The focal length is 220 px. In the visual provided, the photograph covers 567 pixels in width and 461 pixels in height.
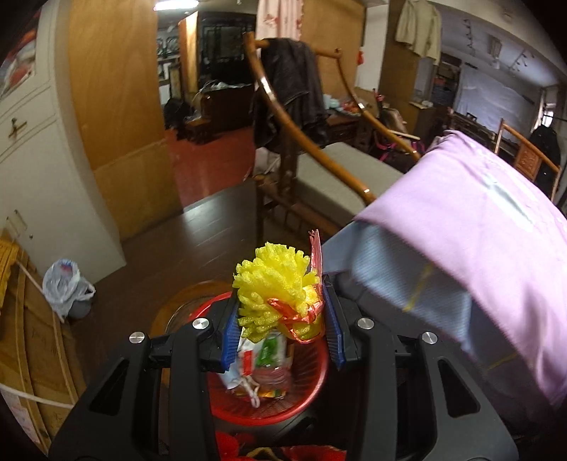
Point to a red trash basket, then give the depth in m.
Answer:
[312, 396], 0.210 m

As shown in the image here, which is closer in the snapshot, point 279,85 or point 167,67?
point 279,85

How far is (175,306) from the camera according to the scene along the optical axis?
0.45 meters

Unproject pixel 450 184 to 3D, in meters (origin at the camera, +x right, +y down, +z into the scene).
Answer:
(0.226, -0.061, 0.230)

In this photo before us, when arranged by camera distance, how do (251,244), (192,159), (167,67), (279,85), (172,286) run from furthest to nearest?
1. (167,67)
2. (192,159)
3. (251,244)
4. (172,286)
5. (279,85)

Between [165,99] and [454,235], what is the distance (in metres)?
4.23

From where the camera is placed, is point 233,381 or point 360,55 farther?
point 360,55

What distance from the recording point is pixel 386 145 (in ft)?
4.74

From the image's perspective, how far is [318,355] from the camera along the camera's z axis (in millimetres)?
264

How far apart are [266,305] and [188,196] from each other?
171.8 cm

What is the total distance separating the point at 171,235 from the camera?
3.657ft

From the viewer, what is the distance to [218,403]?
22.2cm

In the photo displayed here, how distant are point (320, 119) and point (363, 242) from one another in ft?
2.55

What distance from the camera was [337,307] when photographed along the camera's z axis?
0.282ft

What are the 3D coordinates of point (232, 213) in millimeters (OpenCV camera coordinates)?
(-312, -97, 1302)

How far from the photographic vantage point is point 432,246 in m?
0.13

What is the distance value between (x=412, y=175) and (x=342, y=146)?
2.672 feet

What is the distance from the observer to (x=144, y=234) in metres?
1.10
